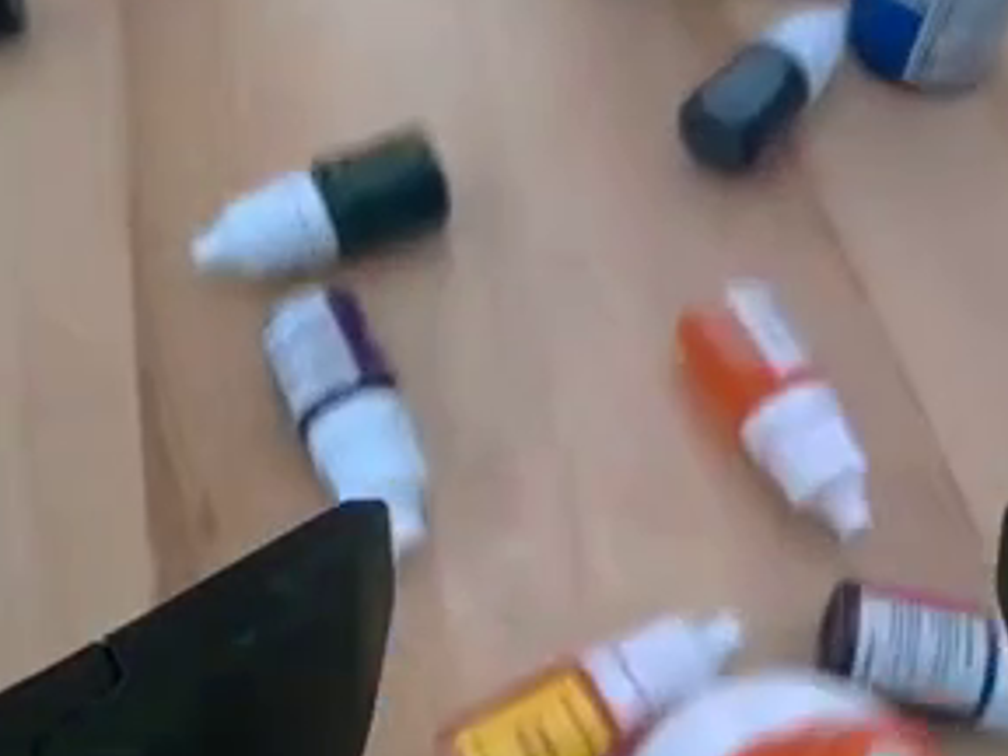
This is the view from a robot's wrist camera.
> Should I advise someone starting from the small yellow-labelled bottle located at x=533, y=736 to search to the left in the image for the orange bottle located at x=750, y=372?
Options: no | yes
no
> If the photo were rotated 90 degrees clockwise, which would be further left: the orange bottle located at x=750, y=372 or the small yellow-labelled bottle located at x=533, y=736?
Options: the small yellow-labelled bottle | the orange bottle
the small yellow-labelled bottle
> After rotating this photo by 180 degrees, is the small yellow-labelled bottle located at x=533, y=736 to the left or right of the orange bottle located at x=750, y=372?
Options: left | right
right
